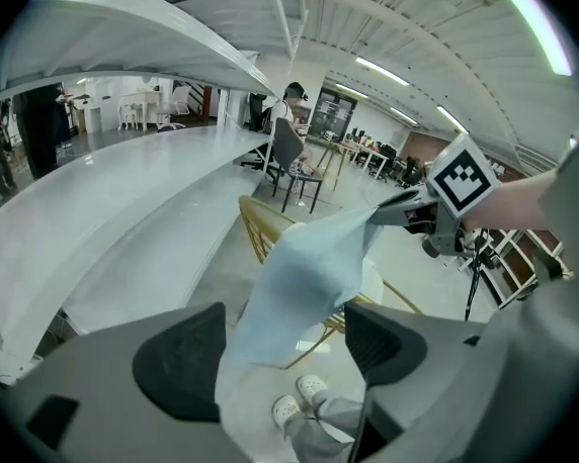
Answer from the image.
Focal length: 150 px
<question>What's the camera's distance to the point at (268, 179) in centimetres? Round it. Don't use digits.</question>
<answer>two hundred centimetres</answer>
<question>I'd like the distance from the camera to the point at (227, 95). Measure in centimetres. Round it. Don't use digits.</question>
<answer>one hundred nineteen centimetres</answer>
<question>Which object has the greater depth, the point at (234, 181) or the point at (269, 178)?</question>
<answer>the point at (269, 178)</answer>
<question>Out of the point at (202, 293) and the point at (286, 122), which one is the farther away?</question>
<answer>the point at (286, 122)</answer>
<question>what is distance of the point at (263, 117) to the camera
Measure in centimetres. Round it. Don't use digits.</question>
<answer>one hundred fifty-six centimetres</answer>
